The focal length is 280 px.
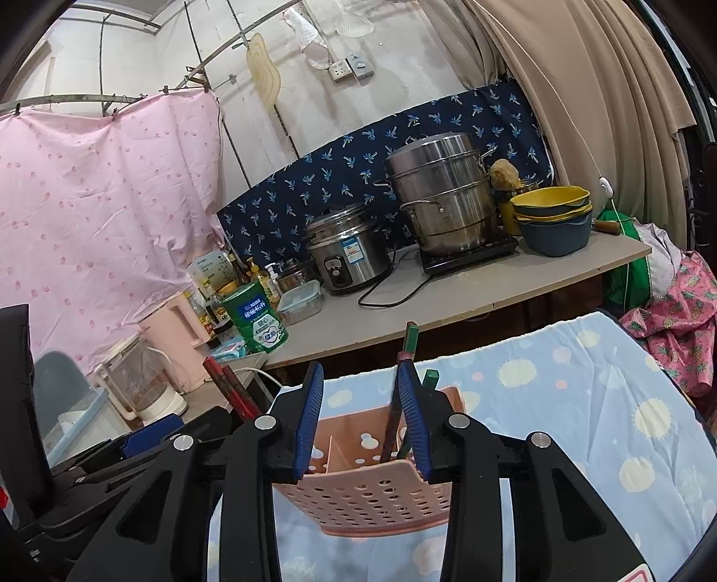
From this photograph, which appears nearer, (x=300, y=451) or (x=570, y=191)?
(x=300, y=451)

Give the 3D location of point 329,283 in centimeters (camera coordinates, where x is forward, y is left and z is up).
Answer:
(90.6, 10.1, 5.7)

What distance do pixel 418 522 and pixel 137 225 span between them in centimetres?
112.6

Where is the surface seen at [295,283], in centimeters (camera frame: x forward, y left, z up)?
(106.9, 25.3, 6.8)

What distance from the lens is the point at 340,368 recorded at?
0.67 meters

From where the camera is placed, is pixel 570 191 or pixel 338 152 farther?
pixel 338 152

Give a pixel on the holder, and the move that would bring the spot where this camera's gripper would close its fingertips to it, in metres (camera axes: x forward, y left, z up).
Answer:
(368, 492), offset (0.060, -0.005, -0.121)

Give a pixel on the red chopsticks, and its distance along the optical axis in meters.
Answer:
(233,389), 0.232 meters

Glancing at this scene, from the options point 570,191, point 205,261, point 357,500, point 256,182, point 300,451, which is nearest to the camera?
point 300,451

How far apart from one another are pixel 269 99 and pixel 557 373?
1176 mm

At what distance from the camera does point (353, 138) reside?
0.94 m

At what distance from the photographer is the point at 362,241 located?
854mm

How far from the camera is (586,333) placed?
35.3 centimetres

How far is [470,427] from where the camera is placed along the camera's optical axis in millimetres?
72

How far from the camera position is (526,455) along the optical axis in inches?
2.41

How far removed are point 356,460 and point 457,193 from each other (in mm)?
637

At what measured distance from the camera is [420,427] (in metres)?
0.08

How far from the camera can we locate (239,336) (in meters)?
0.84

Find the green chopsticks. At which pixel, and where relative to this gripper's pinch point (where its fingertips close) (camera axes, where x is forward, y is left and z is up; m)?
[410, 340], offset (0.075, -0.036, 0.007)

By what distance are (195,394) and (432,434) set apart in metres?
0.73
